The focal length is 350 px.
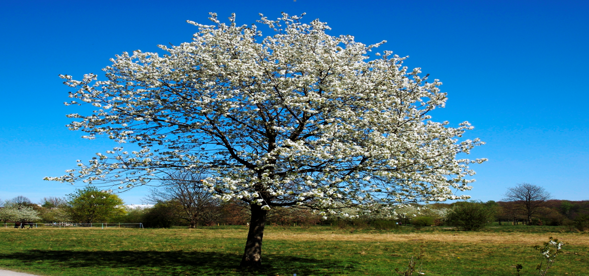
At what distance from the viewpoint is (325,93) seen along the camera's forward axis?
11797 millimetres

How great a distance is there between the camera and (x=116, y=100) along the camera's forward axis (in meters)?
12.1

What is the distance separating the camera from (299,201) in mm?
11375

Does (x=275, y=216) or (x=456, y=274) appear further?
(x=275, y=216)

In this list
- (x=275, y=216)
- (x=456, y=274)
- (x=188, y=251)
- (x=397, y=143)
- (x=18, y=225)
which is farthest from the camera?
(x=18, y=225)

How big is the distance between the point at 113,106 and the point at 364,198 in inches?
354

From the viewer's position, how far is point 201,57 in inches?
476

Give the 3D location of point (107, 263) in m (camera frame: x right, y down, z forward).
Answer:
(-8.04, 5.41, 15.27)

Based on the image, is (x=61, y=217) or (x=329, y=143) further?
(x=61, y=217)

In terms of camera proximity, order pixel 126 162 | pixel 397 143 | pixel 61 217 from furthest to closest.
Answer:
1. pixel 61 217
2. pixel 126 162
3. pixel 397 143

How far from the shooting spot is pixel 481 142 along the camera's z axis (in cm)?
1199

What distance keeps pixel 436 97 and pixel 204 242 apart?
69.4 ft

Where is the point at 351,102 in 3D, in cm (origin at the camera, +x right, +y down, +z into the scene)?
(198, -124, 1227)

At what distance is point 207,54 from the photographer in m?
11.9

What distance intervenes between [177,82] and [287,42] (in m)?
4.28

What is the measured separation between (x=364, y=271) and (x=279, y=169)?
5858 mm

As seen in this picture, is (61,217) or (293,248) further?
(61,217)

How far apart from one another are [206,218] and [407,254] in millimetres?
42607

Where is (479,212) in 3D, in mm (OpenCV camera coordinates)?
(22486, 9035, 43094)

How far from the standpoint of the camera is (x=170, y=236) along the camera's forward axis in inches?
1297

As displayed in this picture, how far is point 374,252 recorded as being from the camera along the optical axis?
2150 centimetres

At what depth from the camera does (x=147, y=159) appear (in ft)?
37.8

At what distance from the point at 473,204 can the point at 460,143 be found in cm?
3670
